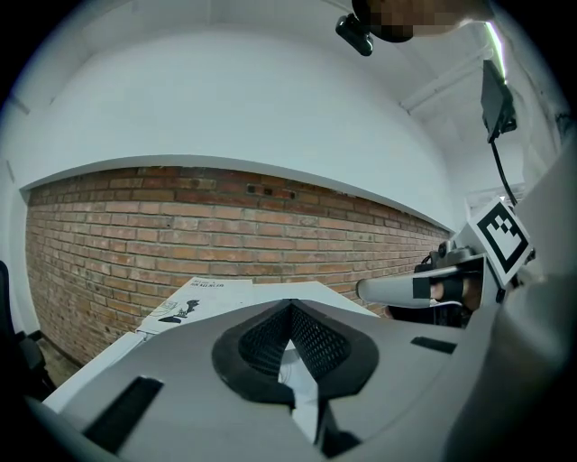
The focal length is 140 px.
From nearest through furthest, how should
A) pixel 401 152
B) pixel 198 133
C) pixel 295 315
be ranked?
pixel 295 315
pixel 198 133
pixel 401 152

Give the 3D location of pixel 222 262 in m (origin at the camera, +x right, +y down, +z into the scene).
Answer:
(-0.269, 0.128, 0.520)

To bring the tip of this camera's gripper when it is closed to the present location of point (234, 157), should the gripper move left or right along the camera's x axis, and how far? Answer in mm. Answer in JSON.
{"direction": "left", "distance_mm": 193}

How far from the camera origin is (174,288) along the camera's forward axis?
448mm

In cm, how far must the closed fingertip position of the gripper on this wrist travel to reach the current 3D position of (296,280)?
53.6

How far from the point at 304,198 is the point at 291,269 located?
1.131 feet

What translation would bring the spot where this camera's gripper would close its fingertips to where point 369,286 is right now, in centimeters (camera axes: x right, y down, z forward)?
(8.6, 1.1, 2.8)

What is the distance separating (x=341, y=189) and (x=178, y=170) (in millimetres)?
763

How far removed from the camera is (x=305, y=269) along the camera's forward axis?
63.2cm

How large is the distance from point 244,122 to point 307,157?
292 millimetres

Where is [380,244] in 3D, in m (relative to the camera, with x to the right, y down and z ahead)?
(0.620, 0.088, 0.811)

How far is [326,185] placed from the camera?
61.1 centimetres

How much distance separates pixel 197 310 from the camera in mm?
201

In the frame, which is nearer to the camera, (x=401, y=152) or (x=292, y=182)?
(x=292, y=182)

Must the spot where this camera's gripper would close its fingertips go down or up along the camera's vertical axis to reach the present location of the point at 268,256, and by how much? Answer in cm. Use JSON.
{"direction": "down", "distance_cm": 5.8}

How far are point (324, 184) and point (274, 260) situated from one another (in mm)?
416

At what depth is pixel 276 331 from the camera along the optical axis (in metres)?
0.09

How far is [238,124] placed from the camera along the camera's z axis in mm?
431

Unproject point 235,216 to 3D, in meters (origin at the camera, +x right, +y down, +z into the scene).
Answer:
(-0.218, -0.063, 0.547)

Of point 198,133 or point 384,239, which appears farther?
point 384,239

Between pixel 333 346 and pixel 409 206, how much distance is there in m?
1.11

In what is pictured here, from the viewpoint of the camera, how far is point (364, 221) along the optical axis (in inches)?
30.29

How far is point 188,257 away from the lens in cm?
47.8

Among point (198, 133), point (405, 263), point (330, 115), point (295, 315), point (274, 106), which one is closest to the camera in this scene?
point (295, 315)

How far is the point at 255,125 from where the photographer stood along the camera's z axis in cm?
45.1

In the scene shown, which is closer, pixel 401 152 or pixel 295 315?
pixel 295 315

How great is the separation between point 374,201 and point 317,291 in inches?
26.97
